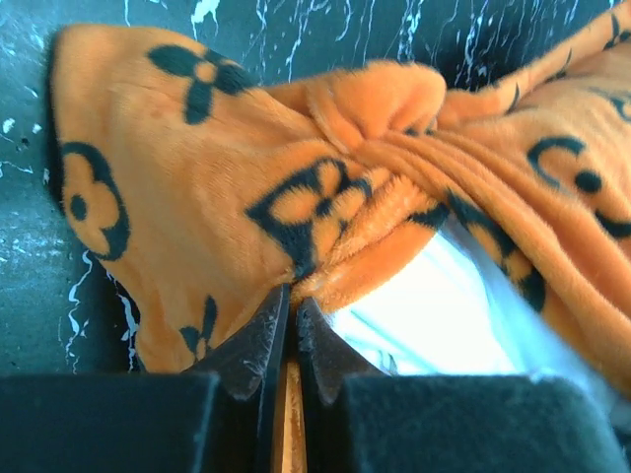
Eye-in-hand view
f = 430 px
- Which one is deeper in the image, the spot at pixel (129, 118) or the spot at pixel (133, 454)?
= spot at pixel (129, 118)
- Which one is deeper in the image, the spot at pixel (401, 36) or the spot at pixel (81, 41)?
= spot at pixel (401, 36)
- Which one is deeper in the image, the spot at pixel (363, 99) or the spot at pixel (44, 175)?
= spot at pixel (44, 175)
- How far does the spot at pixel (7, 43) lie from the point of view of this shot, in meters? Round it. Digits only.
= 0.19
